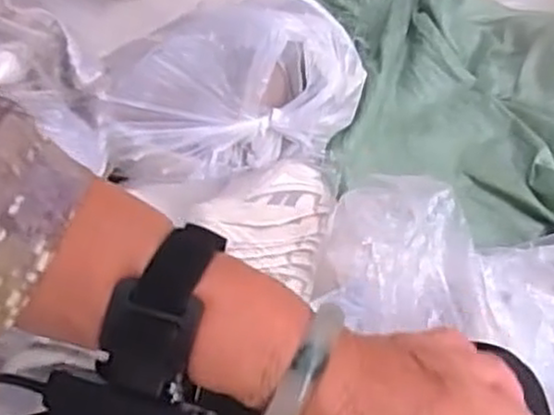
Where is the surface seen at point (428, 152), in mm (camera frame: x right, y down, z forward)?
(235, -86, 1056)

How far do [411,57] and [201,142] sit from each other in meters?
0.441

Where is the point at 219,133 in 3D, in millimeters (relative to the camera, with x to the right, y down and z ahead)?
(-71, -96, 901)

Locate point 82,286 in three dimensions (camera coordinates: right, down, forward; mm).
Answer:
(-74, 30, 288)

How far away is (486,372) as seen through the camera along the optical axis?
1.109 feet

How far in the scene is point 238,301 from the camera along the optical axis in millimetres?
299

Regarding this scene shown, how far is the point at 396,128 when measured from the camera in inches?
42.55

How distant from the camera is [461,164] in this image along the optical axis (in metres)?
1.026

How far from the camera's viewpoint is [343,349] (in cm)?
30.6

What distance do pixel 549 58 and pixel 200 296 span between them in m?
0.980

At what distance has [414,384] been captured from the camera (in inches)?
11.80

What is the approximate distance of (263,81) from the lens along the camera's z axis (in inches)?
33.40

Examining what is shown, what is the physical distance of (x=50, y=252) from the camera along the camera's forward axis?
284 mm

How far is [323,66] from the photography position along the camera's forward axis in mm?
862
